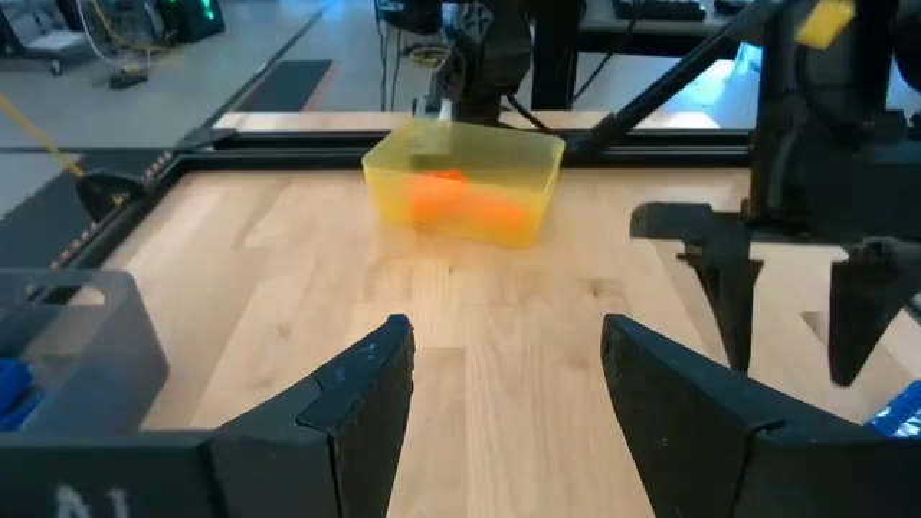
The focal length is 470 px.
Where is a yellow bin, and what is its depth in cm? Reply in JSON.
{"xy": [433, 199], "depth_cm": 44.9}
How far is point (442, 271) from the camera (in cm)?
42.9
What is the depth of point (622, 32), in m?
0.855
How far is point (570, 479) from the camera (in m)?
0.282
